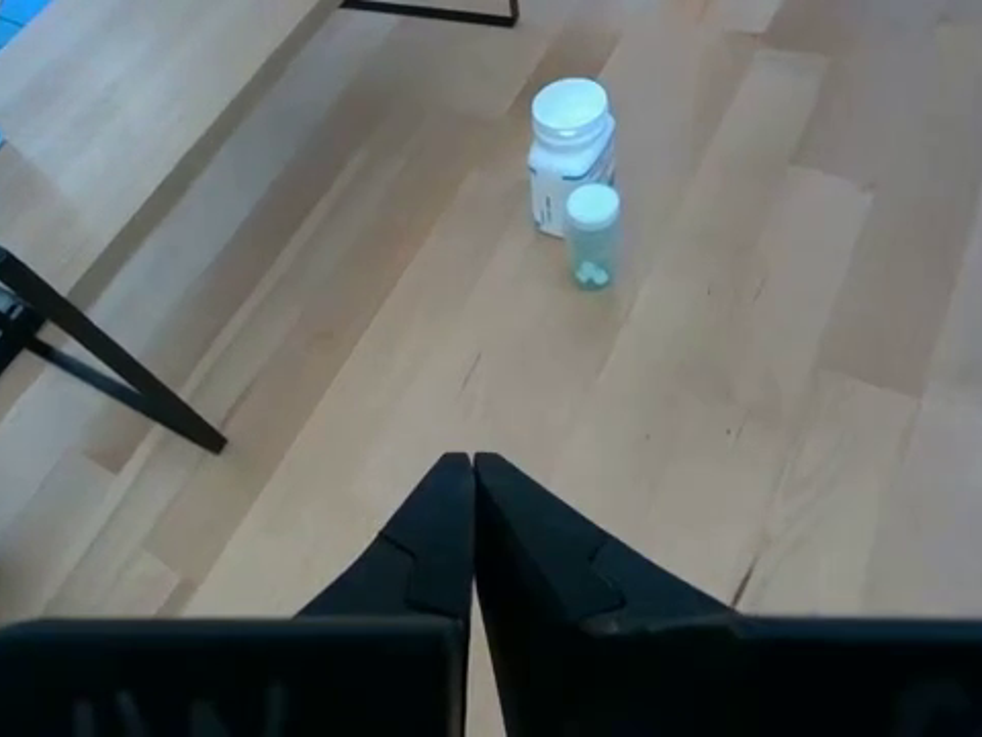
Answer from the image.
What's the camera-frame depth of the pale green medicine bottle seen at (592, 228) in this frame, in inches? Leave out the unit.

13.3

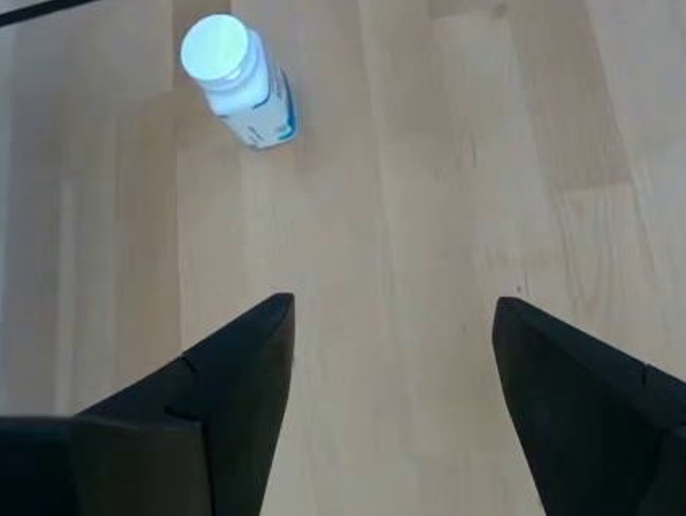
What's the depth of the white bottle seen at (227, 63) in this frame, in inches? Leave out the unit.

10.7

